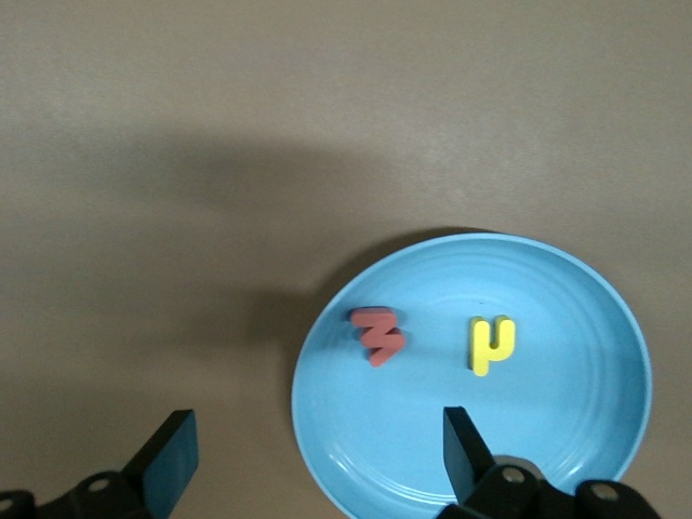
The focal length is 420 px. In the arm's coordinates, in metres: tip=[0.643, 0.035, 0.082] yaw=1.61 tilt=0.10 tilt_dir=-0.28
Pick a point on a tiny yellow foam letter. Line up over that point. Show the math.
Tiny yellow foam letter: at (483, 351)
Spot straight below the gripper: (331, 340)
Error right in the picture ≈ 0.085 m
Error up in the picture ≈ -0.007 m
Picture right, in the arm's axes = (cos(yaw), sin(yaw)) = (cos(1.61), sin(1.61)) = (-0.039, 0.999)
Picture up, in the arm's axes = (-sin(yaw), cos(yaw)) = (-0.999, -0.039)
Move = error right × picture right + error up × picture up = 0.085 × (-0.039, 0.999) + (-0.007) × (-0.999, -0.039) = (0.004, 0.085) m
New position = tip + move = (0.643, 0.035) + (0.004, 0.085) = (0.647, 0.120) m
Length of the move = √(0.004² + 0.085²) = 0.085 m
Lined up to begin with (within 0.02 m)? 0.085 ≥ 0.02, so no
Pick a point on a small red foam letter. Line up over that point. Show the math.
Small red foam letter: at (381, 335)
Spot straight below the gripper: (331, 340)
Error right in the picture ≈ 0.027 m
Error up in the picture ≈ 0.002 m
Picture right, in the arm's axes = (cos(yaw), sin(yaw)) = (cos(1.61), sin(1.61)) = (-0.039, 0.999)
Picture up, in the arm's axes = (-sin(yaw), cos(yaw)) = (-0.999, -0.039)
Move = error right × picture right + error up × picture up = 0.027 × (-0.039, 0.999) + 0.002 × (-0.999, -0.039) = (-0.003, 0.027) m
New position = tip + move = (0.643, 0.035) + (-0.003, 0.027) = (0.640, 0.062) m
Length of the move = √((-0.003)² + 0.027²) = 0.027 m
Lined up to begin with (within 0.02 m)? 0.027 ≥ 0.02, so no
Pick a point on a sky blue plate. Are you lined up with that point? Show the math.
Sky blue plate: at (563, 406)
Spot straight below the gripper: (331, 340)
Error right in the picture ≈ 0.137 m
Error up in the picture ≈ -0.045 m
Picture right, in the arm's axes = (cos(yaw), sin(yaw)) = (cos(1.61), sin(1.61)) = (-0.039, 0.999)
Picture up, in the arm's axes = (-sin(yaw), cos(yaw)) = (-0.999, -0.039)
Move = error right × picture right + error up × picture up = 0.137 × (-0.039, 0.999) + (-0.045) × (-0.999, -0.039) = (0.040, 0.139) m
New position = tip + move = (0.643, 0.035) + (0.040, 0.139) = (0.683, 0.174) m
Length of the move = √(0.040² + 0.139²) = 0.145 m
Lined up (within 0.02 m)? 0.145 ≥ 0.02, so no
